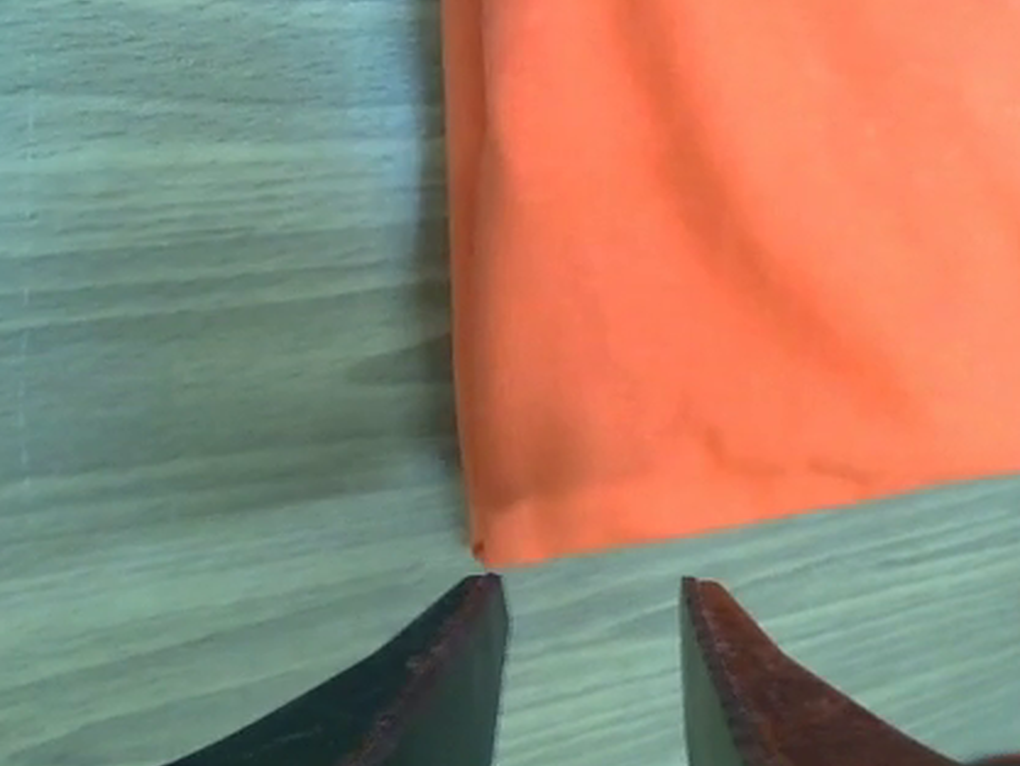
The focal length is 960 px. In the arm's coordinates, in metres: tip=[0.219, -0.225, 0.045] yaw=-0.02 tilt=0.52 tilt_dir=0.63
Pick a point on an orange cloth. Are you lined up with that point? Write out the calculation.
Orange cloth: at (857, 197)
Spot straight below the gripper: (526, 503)
Offset right in the image: about 0.065 m
Offset up in the image: about 0.046 m
Image right, in the arm's axes = (cos(yaw), sin(yaw)) = (cos(-0.02), sin(-0.02)) = (1.000, -0.020)
Image up, in the arm's axes = (-sin(yaw), cos(yaw)) = (0.020, 1.000)
Move = offset right * image right + offset up * image up = 0.065 * (1.000, -0.020) + 0.046 * (0.020, 1.000) = (0.066, 0.045) m
Goal = tip + move = (0.219, -0.225) + (0.066, 0.045) = (0.285, -0.180) m
Length of the move = sqrt(0.066^2 + 0.045^2) = 0.080 m
Lined up (within 0.02 m)? 0.080 >= 0.02, so no
